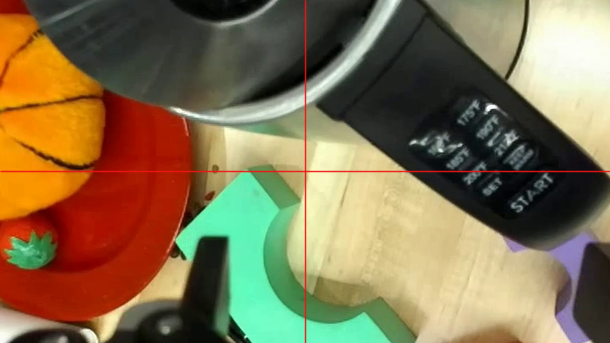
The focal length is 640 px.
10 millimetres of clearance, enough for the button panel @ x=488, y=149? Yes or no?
No.

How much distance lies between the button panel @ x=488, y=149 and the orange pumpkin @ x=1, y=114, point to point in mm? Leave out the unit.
321

